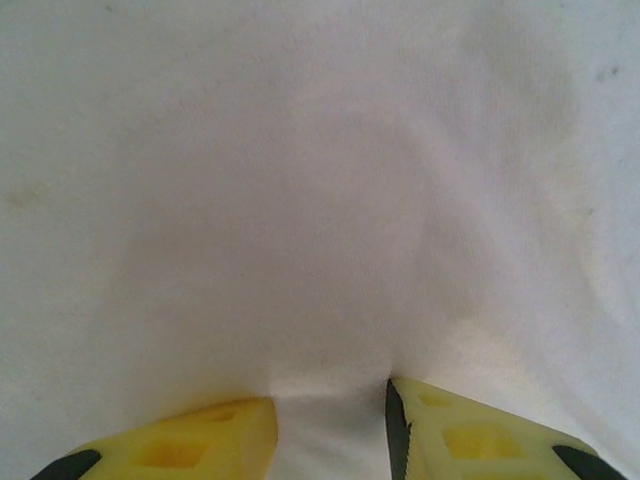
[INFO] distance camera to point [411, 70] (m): 0.075
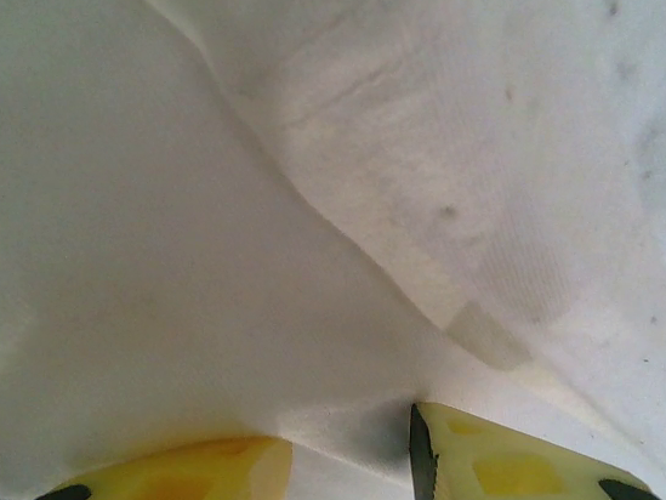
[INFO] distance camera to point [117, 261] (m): 0.065
